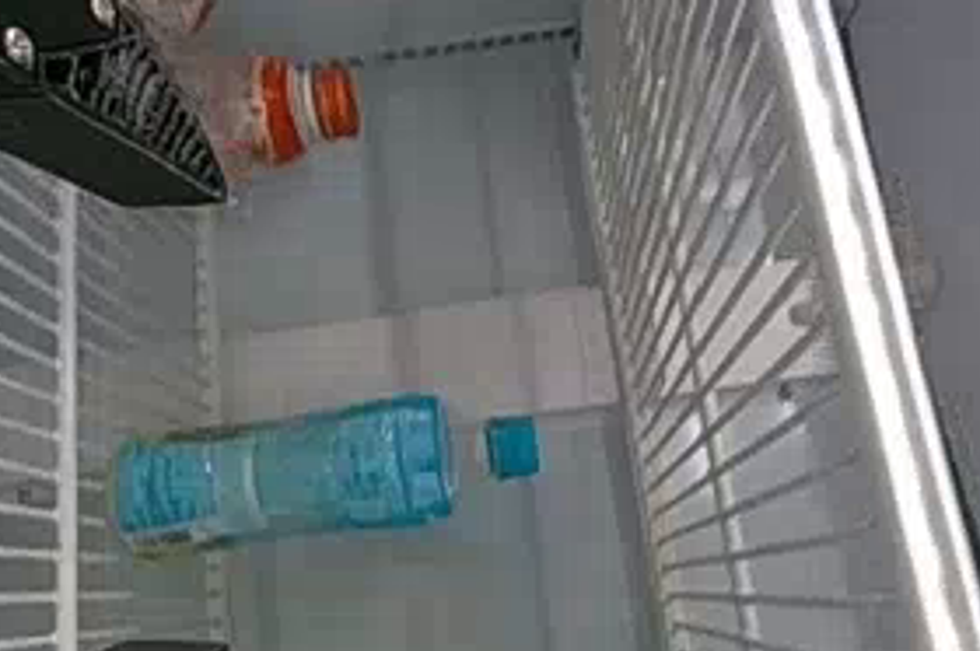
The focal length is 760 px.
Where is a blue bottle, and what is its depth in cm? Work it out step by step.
Location: (292, 474)
Edges: (113, 509), (448, 453)
Size in the image = √((448 - 113)² + (509 - 453)²) = 340 px
Real size ≈ 16.0 cm
Depth = focal length × real size / size in the image = 760 × 16.0 / 340 = 35.8 cm
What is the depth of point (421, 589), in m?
0.504
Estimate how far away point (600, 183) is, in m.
0.520
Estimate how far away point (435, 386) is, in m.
0.517
